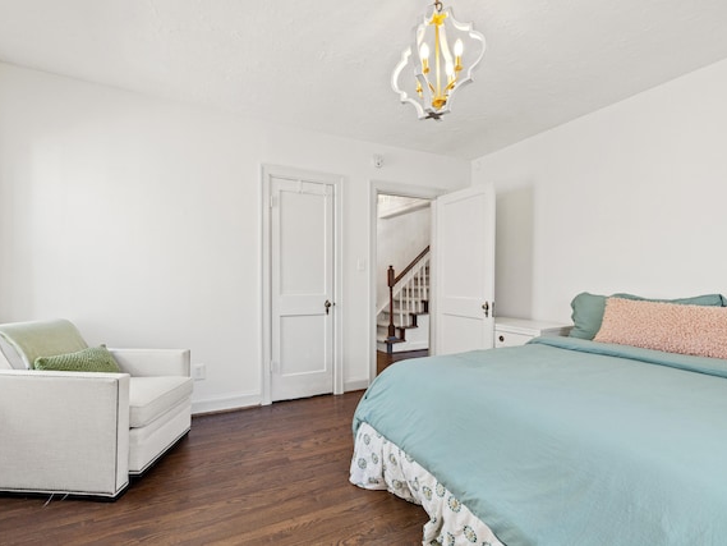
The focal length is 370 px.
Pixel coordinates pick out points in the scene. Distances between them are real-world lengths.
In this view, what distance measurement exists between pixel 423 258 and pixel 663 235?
359 centimetres

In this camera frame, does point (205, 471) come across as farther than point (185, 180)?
No

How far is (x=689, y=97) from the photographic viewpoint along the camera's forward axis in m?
2.55

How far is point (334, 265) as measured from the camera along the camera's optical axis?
11.7ft

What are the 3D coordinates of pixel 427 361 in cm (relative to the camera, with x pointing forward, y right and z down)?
(196, 34, 47)

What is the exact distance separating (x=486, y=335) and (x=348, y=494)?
6.52 ft

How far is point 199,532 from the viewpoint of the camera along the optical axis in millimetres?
1599

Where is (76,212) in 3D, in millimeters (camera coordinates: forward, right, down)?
(2610, -2072, -432)

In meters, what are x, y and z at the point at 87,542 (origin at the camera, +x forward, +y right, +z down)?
(1.52, -1.16, 1.13)

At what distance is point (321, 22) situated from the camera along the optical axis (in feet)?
6.55

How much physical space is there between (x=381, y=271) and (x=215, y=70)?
4.60 meters

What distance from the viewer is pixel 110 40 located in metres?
2.16

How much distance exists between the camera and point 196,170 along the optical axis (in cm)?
298

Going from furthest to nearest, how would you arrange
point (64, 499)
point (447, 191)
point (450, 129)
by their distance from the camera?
1. point (447, 191)
2. point (450, 129)
3. point (64, 499)

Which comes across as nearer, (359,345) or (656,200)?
(656,200)

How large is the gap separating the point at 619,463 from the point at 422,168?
3.45 metres

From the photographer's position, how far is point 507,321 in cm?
344

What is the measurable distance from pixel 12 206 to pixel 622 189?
14.5 feet

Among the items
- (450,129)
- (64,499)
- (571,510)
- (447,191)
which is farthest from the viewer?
(447,191)

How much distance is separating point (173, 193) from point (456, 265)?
2.67 m

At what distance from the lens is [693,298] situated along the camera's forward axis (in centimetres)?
235

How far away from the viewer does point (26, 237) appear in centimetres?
247

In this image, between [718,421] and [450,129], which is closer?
[718,421]
